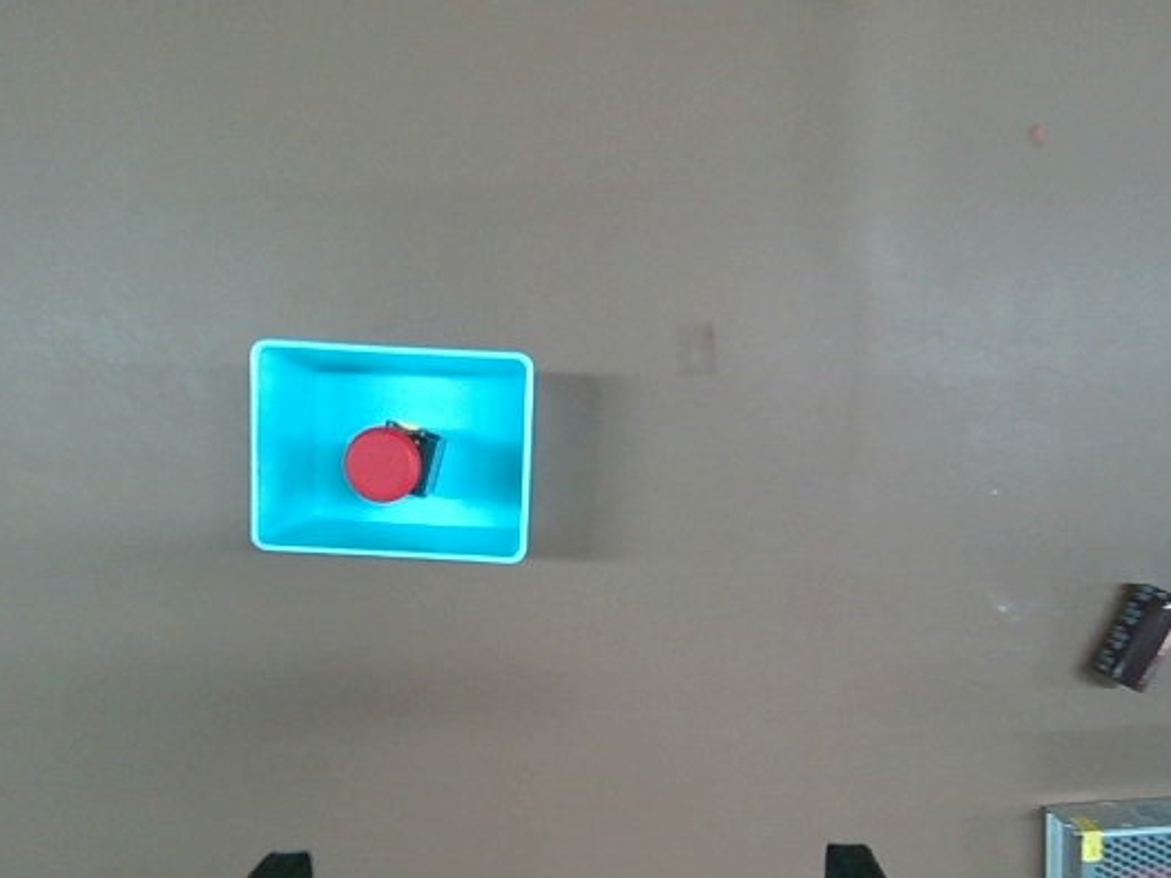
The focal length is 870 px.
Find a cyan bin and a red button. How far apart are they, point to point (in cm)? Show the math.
Cyan bin: at (275, 442), depth ≈ 46.0 cm
Red button: at (382, 466), depth ≈ 43.4 cm
Difference in the image plane ≈ 6.7 cm
Depth difference = 46.0 - 43.4 = 2.6 cm
Distance = √(difference in the image plane² + depth difference²) = √(6.7² + 2.6²) = 7.2 cm
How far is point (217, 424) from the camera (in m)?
0.507
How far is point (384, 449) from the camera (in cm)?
43.4
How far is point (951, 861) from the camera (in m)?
0.547
